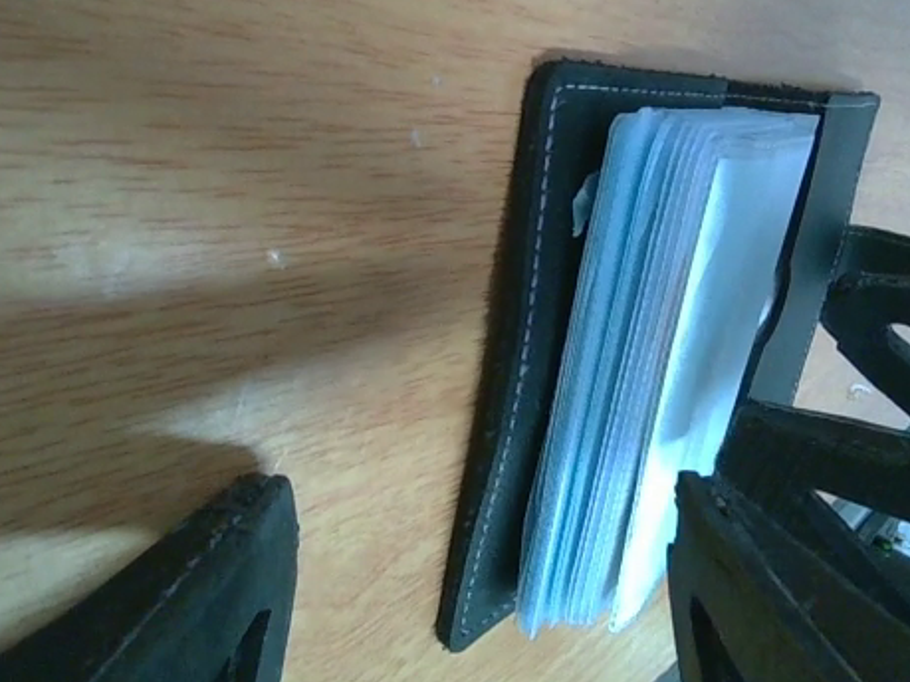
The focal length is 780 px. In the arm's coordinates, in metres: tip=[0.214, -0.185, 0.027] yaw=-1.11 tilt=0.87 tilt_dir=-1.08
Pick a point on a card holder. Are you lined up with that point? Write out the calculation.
Card holder: at (512, 367)
Going straight down, the gripper lands at: (367, 443)
Error right in the picture ≈ 0.025 m
Error up in the picture ≈ 0.002 m
Picture right, in the arm's axes = (cos(yaw), sin(yaw)) = (cos(-1.11), sin(-1.11)) = (0.445, -0.896)
Picture up, in the arm's axes = (-sin(yaw), cos(yaw)) = (0.896, 0.445)
Move = error right × picture right + error up × picture up = 0.025 × (0.445, -0.896) + 0.002 × (0.896, 0.445) = (0.013, -0.022) m
Target = tip + move = (0.214, -0.185) + (0.013, -0.022) = (0.227, -0.207) m
Length of the move = √(0.013² + (-0.022)²) = 0.026 m
Lined up (within 0.02 m)? 0.026 ≥ 0.02, so no
